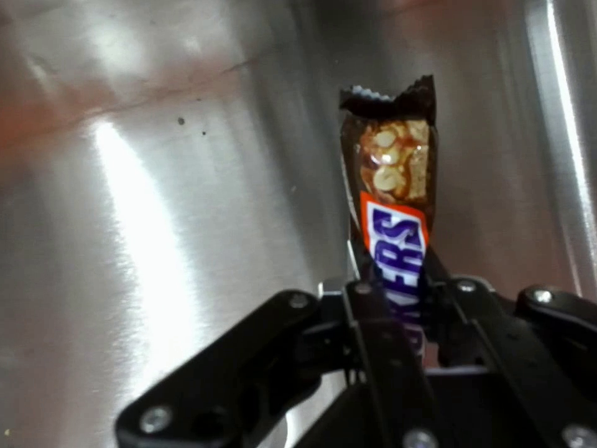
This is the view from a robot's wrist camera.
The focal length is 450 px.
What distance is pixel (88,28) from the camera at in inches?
About 7.1 in.

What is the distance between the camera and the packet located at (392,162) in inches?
About 5.5 in.

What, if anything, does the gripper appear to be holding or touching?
The gripper appears to be holding a wrapped Snickers bar between its black fingers.

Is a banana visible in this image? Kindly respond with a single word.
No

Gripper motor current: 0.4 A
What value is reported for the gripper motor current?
The reported gripper motor current is 0.4 A.

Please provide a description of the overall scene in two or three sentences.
A chocolate bar in a brown wrapper, with purple lettering on a white label edged in orange-red, is seen against a shiny, metallic-looking surface. Black mechanical gripper parts with visible screws extend from the bottom of the view and overlap the lower part of the bar. Bright streaks of reflected light appear on the surface, along with a few small dark specks.

